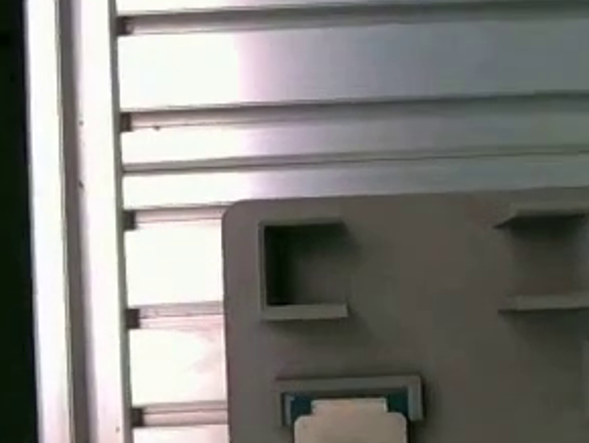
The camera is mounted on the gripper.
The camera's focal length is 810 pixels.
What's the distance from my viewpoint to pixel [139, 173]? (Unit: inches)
13.2 in
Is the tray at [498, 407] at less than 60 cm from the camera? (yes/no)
yes
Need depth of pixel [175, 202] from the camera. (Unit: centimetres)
33.3 cm
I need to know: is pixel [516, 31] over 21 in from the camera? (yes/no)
no
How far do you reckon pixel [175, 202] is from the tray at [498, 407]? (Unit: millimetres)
154 mm
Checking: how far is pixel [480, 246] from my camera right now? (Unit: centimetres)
32.0 cm
